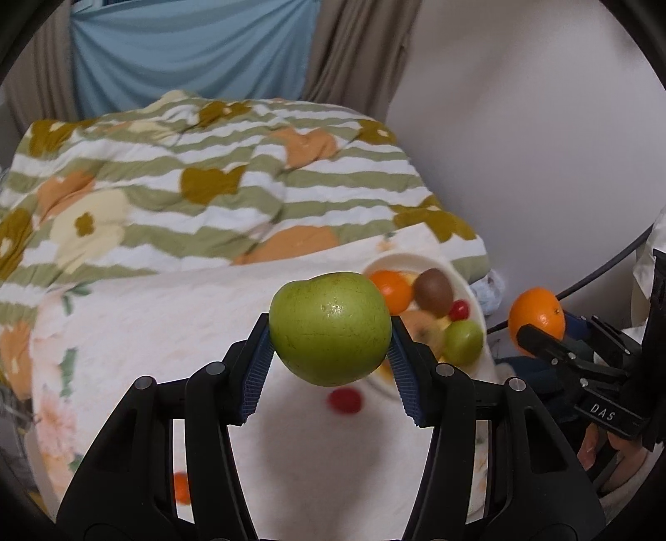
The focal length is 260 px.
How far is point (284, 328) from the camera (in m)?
0.089
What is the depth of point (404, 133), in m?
1.112
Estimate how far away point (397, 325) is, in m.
0.107
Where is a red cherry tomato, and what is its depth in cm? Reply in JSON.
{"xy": [345, 399], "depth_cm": 22.5}
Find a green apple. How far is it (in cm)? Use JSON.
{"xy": [329, 323], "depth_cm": 8.5}
